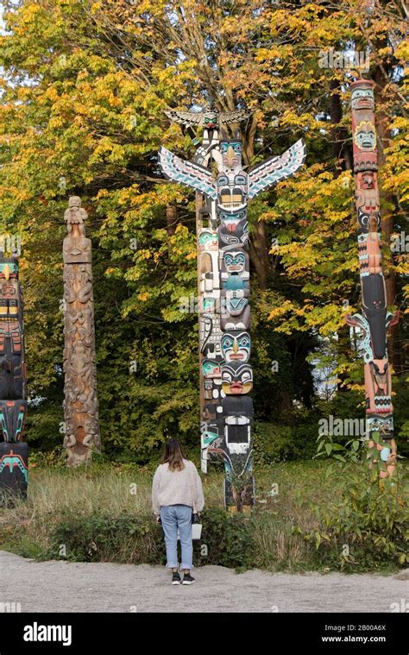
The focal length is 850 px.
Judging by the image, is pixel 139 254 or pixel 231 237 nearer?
pixel 231 237

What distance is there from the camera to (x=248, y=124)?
21078 millimetres

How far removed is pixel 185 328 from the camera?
2092 centimetres

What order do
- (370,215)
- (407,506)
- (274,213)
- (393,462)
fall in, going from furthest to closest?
(274,213), (370,215), (393,462), (407,506)

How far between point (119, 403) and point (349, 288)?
21.0 feet

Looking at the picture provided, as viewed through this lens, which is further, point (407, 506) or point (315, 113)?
point (315, 113)

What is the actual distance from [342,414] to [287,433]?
148cm

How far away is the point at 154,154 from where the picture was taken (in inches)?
857

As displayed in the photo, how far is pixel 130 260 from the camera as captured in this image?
21797 millimetres

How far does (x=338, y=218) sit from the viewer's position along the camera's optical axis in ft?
52.7

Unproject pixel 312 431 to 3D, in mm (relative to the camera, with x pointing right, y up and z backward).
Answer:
(2632, -2517, -20578)

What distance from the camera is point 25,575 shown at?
8281 mm

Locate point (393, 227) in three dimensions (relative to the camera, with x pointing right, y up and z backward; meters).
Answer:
(4.29, 2.28, -19.28)

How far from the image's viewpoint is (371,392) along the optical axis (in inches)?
469

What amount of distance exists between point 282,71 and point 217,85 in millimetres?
1978

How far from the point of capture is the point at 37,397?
2147 cm

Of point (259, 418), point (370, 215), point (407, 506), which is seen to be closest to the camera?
point (407, 506)

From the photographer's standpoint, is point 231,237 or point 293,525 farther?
point 231,237

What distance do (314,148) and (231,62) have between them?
329 cm

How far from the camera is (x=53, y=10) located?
20.3 meters

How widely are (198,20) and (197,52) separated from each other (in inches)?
28.4

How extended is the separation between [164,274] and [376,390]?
9.60 m

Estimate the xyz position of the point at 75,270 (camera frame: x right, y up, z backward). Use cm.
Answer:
(-258, 114, -1694)
